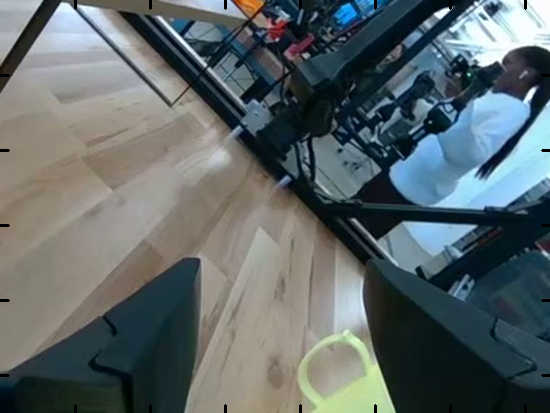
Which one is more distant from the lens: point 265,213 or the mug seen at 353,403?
point 265,213

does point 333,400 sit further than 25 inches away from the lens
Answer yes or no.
no

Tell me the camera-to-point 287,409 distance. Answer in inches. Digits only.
14.2

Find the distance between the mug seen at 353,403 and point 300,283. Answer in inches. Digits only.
8.5

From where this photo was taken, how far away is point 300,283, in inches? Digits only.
21.3

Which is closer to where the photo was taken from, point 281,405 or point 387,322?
point 387,322

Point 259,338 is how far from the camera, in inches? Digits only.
15.8

